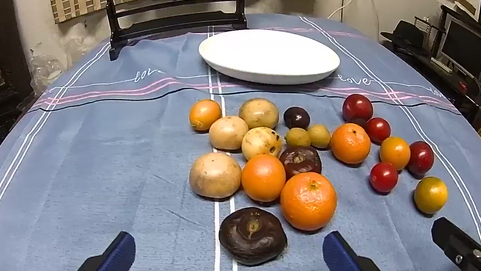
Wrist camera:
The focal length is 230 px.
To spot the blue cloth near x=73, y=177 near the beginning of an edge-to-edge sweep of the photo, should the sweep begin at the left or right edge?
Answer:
left
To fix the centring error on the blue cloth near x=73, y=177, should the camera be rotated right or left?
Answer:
left
